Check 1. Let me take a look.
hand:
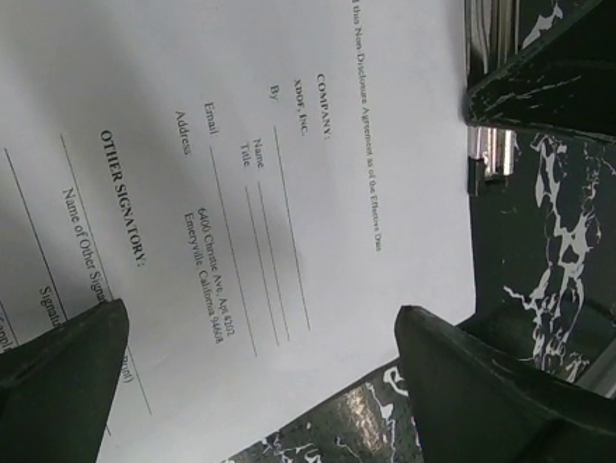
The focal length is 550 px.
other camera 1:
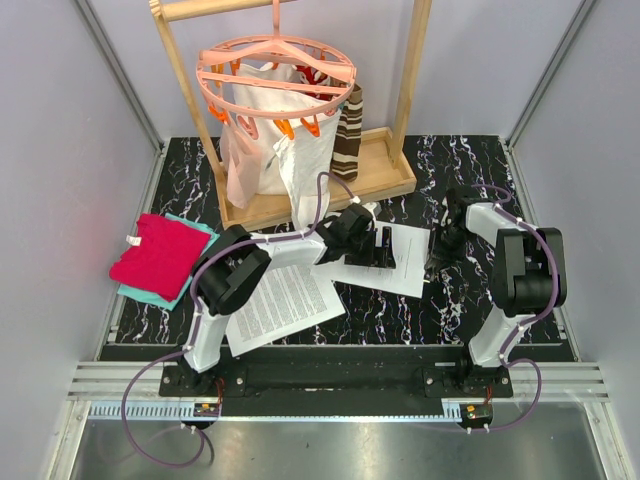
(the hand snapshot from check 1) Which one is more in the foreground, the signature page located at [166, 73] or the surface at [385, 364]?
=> The signature page located at [166, 73] is nearer the lens.
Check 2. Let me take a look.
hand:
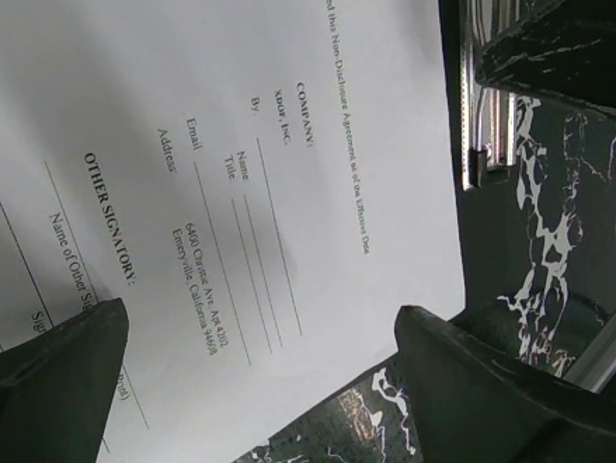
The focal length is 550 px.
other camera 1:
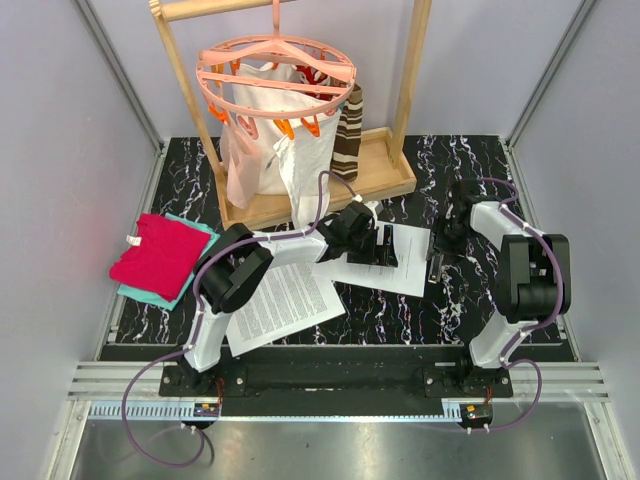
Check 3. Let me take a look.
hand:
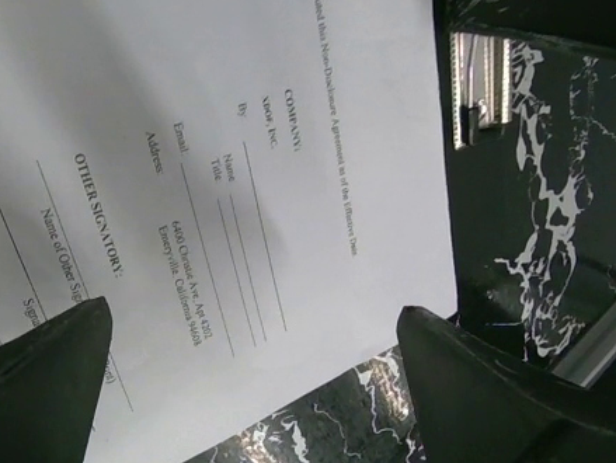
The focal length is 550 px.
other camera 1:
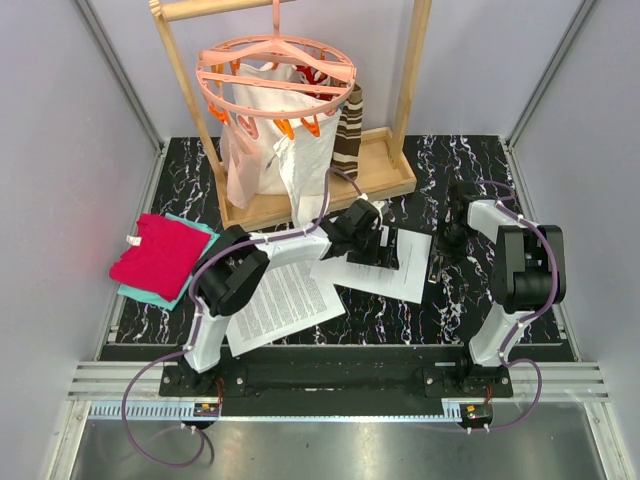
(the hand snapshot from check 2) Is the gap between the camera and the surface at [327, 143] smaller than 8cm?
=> No
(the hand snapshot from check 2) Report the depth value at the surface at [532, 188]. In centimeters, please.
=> 27.3cm, roughly.
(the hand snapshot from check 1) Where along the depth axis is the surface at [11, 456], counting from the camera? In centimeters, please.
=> Looks like 8.1cm.
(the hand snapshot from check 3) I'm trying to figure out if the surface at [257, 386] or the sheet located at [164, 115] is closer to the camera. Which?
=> Going with the sheet located at [164, 115].
